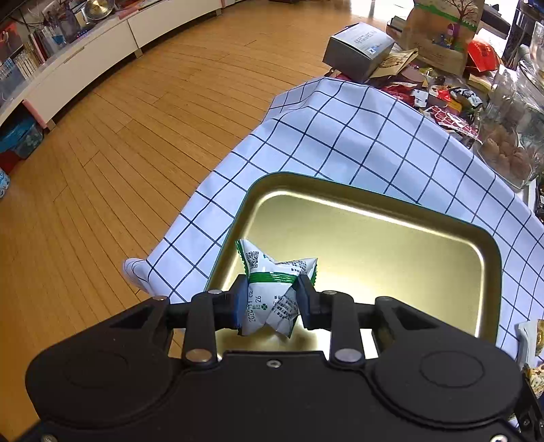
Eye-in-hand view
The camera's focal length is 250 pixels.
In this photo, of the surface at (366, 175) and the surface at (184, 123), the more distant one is the surface at (184, 123).
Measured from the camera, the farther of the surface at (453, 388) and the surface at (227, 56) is the surface at (227, 56).
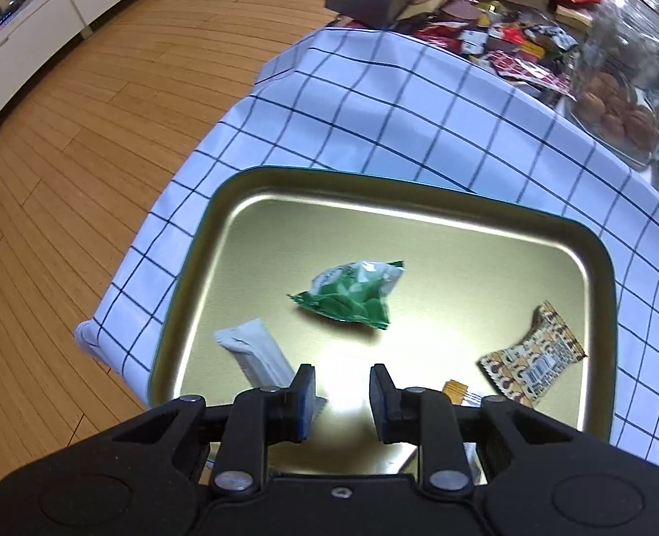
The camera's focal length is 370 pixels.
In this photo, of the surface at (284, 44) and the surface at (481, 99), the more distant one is the surface at (284, 44).
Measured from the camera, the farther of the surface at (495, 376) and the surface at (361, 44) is the surface at (361, 44).
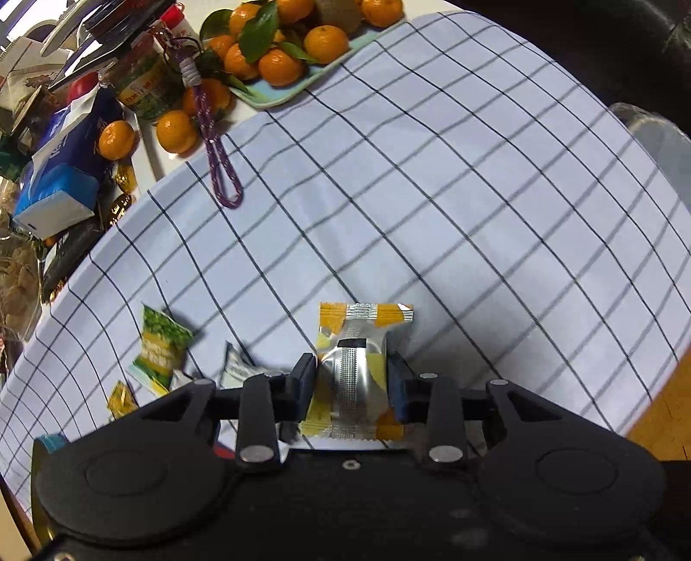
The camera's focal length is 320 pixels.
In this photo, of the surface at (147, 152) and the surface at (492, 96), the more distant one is the surface at (147, 152).
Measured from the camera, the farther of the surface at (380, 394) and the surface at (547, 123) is the surface at (547, 123).
